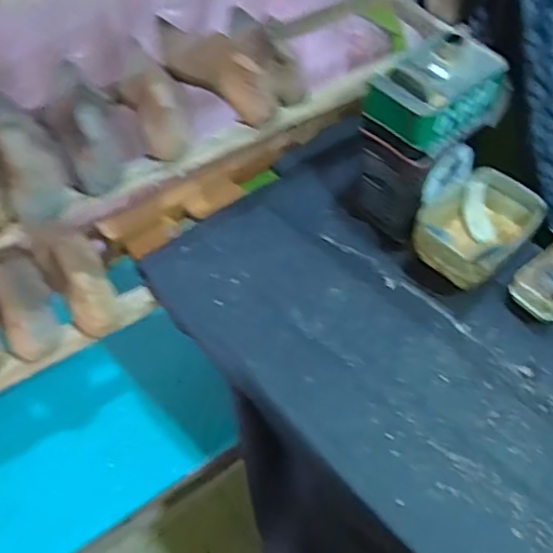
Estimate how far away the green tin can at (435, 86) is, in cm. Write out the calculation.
Opposite edges: (367, 129), (487, 47)
Actual size ≈ 18.8 cm
Size in pixels = √((487 − 367)² + (129 − 47)²) = 145 px
Focal length ≈ 620 px
Depth = focal length × actual size / size in pixels = 620 × 18.8 / 145 = 80.4 cm
